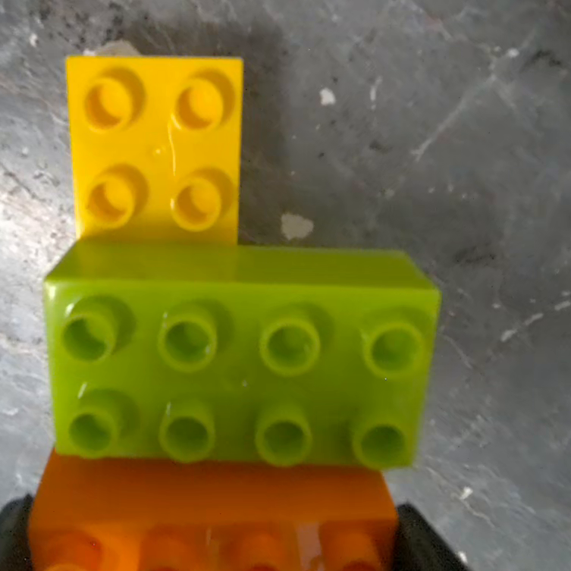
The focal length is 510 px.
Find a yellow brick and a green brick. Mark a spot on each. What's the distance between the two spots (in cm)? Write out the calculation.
Yellow brick: pixel (154, 110), depth ≈ 9.1 cm
Green brick: pixel (220, 350), depth ≈ 8.5 cm
Gap across the image ≈ 4.0 cm
Depth gap = 9.1 - 8.5 = 0.6 cm
Straight-line distance = √(gap across the image² + depth gap²) = √(4.0² + 0.6²) = 4.0 cm
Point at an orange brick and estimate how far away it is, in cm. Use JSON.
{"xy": [205, 555], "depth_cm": 8.7}
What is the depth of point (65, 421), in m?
0.088
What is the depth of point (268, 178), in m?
0.115
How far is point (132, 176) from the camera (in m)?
0.094
